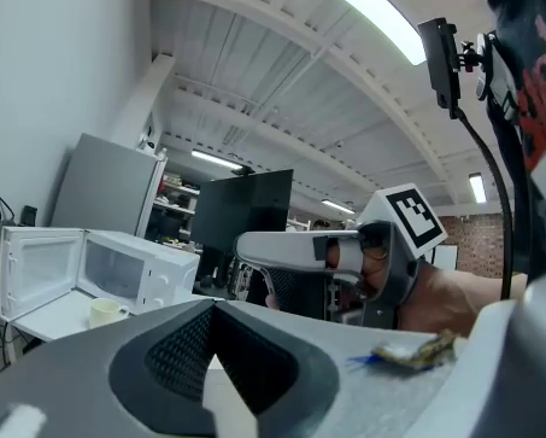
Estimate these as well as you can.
Work out how far the cup located at [103, 314] is from the camera's viewpoint. Round it. Answer in a sentence. -> The cup located at [103, 314] has a depth from the camera of 1 ft.
Work out how far the surface at [332, 138] is from the camera's viewpoint. Round it. Answer in a sentence. -> The surface at [332, 138] has a depth from the camera of 9 ft.
Work out how far the surface at [200, 205] is from the camera's viewpoint. Round it. Answer in a sentence. -> The surface at [200, 205] has a depth from the camera of 6 ft.
Work out how far the surface at [248, 205] is from the camera's viewpoint. Round it. Answer in a sentence. -> The surface at [248, 205] has a depth from the camera of 5 ft.
